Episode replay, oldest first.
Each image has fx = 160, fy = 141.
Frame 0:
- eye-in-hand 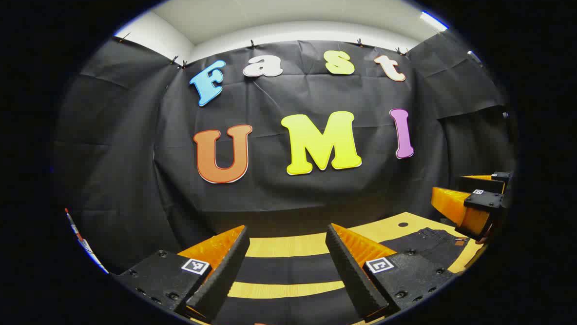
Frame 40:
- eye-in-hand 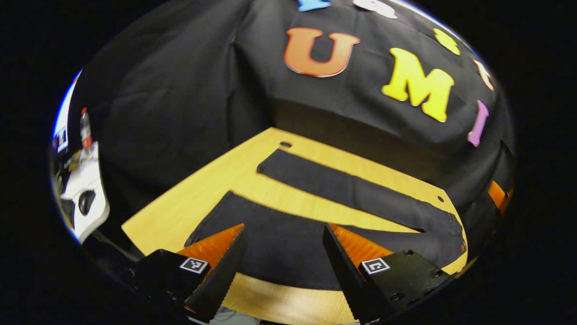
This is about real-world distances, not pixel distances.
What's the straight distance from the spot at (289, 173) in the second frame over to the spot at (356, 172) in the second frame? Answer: Approximately 29.0 centimeters
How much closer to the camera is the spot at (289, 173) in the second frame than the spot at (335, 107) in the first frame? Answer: 30.8 centimeters
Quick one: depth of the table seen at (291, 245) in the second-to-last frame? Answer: Approximately 58.2 centimeters
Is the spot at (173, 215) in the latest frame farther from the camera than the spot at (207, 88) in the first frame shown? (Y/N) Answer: N
